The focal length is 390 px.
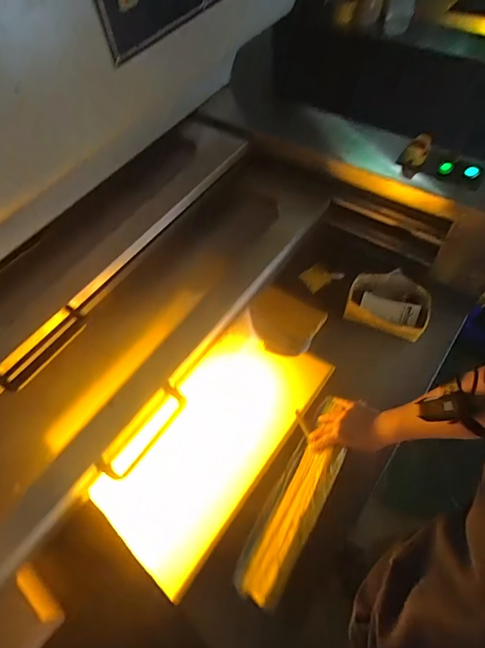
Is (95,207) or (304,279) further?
(304,279)

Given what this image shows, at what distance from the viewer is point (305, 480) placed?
769 millimetres

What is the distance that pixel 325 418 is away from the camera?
81.6 centimetres

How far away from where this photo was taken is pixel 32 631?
2.523ft

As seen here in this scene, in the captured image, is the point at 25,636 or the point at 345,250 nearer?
the point at 25,636

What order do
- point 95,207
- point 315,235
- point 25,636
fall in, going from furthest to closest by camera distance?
point 315,235 → point 95,207 → point 25,636

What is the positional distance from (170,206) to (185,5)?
1.671ft

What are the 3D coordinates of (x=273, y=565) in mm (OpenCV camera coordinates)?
(53, 416, 674)

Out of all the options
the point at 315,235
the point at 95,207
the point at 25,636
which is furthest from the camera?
the point at 315,235

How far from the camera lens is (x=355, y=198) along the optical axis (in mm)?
1007

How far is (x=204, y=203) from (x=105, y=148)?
297 mm

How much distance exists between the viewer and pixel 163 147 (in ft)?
3.284

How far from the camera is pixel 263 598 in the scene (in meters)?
0.651

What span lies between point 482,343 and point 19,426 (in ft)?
5.254

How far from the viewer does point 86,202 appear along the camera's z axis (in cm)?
98.2

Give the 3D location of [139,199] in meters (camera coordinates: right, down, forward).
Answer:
(-0.283, -0.343, 1.078)

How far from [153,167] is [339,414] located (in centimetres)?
77.6

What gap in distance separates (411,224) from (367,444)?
21.38 inches

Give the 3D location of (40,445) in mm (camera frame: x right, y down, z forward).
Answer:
(-470, 283, 909)

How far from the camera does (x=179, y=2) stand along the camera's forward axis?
0.713m

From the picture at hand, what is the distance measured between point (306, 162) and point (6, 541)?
44.26 inches

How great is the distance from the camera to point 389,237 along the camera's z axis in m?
1.031

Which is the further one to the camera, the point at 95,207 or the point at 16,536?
the point at 95,207
